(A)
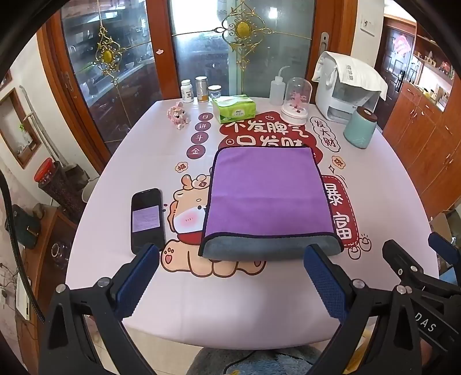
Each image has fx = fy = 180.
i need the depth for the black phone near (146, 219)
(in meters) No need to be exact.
0.37 m.

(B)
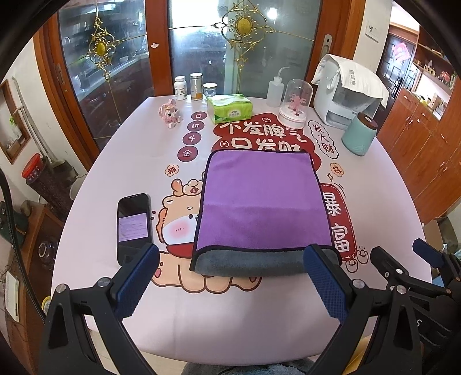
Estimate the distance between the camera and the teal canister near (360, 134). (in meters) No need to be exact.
0.46 m.

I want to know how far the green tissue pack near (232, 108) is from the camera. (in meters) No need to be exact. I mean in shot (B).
0.52 m.

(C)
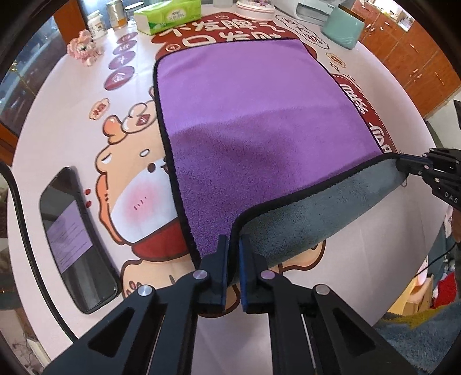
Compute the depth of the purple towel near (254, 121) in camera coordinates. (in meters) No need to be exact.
0.18 m.

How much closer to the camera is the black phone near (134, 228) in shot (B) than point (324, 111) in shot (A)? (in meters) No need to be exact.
0.29 m.

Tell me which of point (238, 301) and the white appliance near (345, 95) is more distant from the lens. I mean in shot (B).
The white appliance near (345, 95).

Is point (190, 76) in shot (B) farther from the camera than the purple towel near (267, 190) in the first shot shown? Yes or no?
Yes.

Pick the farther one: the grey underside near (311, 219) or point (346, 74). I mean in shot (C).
Point (346, 74).

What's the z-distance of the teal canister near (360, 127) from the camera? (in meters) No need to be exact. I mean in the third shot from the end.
0.46 m.

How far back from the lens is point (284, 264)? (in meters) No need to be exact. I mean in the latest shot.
0.15 m.

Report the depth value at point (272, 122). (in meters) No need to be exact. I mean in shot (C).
0.18 m.

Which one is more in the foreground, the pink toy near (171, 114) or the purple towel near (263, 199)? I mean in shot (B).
The purple towel.

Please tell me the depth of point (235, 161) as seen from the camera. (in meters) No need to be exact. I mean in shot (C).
0.16 m.

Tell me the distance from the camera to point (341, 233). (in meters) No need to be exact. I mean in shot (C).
0.16 m.

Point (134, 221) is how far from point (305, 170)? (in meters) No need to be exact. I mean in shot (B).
0.44 m.

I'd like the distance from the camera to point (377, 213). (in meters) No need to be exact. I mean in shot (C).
0.17 m.

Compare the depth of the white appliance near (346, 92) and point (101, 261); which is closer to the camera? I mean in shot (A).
Point (101, 261).

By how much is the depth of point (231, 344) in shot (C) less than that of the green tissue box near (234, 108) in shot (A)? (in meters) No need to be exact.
0.42 m.

